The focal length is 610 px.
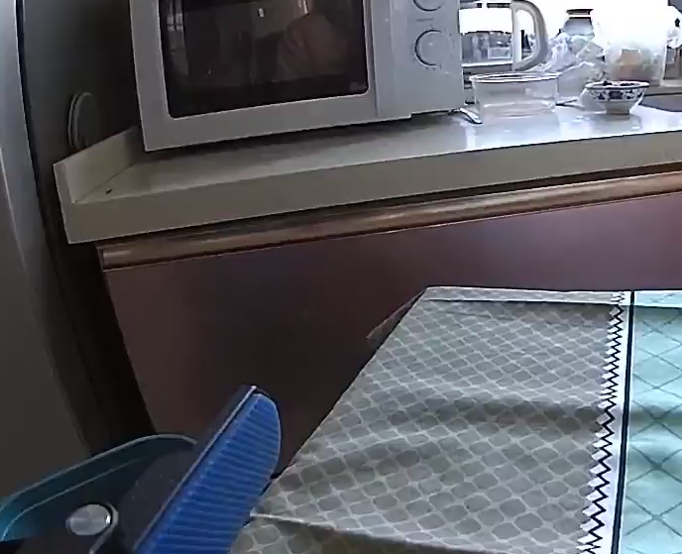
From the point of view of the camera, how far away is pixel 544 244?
638 mm

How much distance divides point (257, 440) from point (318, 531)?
6.84 inches

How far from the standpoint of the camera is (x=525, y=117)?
0.761 metres

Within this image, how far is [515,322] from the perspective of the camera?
41.7cm

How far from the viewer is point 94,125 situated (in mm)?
725

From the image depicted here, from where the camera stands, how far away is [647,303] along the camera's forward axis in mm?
396

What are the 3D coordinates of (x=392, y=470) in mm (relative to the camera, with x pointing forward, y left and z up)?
(296, -22, -96)

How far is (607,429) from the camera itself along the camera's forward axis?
0.951 ft

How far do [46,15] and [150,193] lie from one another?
24.6cm

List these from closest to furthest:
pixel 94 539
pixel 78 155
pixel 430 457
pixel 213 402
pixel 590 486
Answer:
1. pixel 94 539
2. pixel 590 486
3. pixel 430 457
4. pixel 78 155
5. pixel 213 402

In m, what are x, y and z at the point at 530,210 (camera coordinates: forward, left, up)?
(0.625, -0.201, 0.070)

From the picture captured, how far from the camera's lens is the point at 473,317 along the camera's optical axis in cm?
43.5

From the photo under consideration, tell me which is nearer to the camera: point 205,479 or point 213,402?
point 205,479

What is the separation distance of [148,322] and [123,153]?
252 mm

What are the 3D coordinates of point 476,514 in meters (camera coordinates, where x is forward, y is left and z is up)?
(0.257, -0.055, -0.108)

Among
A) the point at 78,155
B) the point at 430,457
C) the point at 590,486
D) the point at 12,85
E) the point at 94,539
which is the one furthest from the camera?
the point at 78,155

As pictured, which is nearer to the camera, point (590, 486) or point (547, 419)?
point (590, 486)

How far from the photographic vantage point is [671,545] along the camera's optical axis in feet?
0.678

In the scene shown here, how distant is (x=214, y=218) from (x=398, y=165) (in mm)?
196

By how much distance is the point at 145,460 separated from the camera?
44.1cm

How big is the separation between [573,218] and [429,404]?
38.2cm

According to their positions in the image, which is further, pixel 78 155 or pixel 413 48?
pixel 413 48

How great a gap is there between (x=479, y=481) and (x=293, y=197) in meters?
0.394
